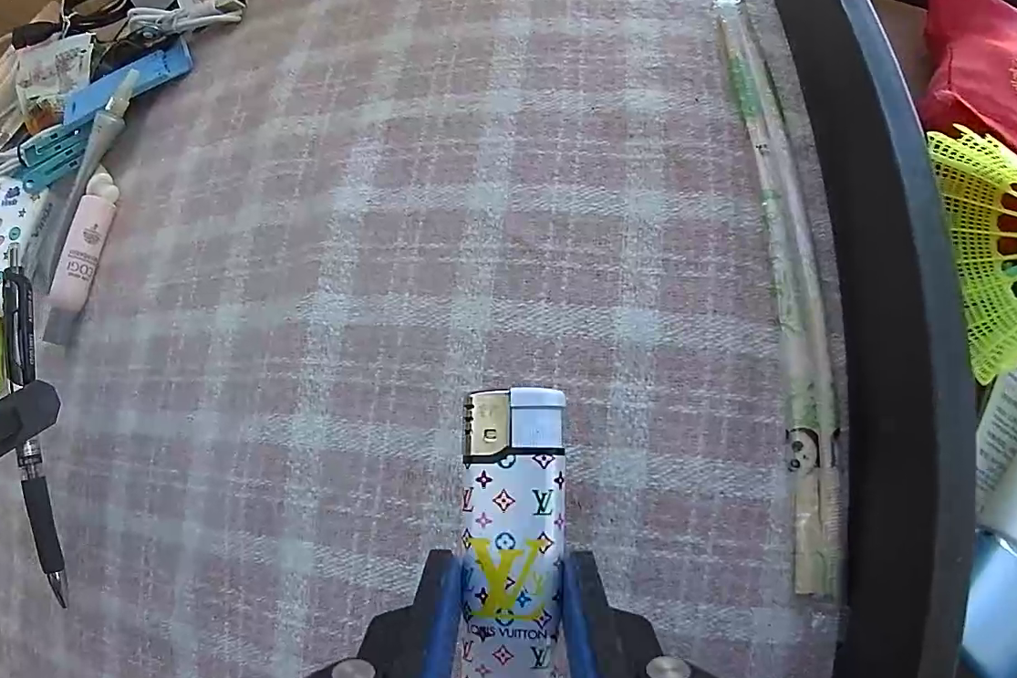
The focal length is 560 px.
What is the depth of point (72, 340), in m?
0.226
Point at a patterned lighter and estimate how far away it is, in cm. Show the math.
Location: (513, 561)
Endpoints: (465, 562), (560, 562)
Size in pixels = 560 - 465 = 95 px
True size ~ 2.0 cm
Depth = focal length * true size / size in pixels = 560 * 2.0 / 95 = 11.8 cm
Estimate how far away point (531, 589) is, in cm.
11.4
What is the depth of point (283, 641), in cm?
18.3
